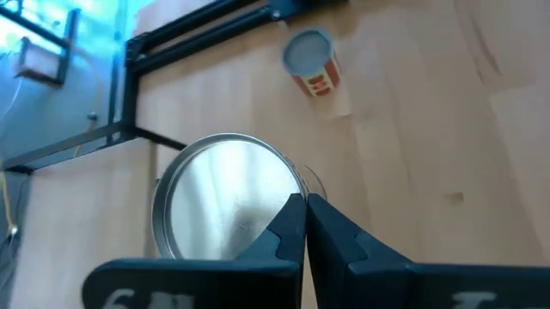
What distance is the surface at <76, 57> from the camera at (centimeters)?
231.3
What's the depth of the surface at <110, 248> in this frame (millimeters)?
263
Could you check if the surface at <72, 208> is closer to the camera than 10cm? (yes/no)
No.
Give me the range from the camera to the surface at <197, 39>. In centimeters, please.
48.7
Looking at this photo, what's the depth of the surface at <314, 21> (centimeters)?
41.2
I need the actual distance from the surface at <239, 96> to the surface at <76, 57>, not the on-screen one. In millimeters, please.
2596
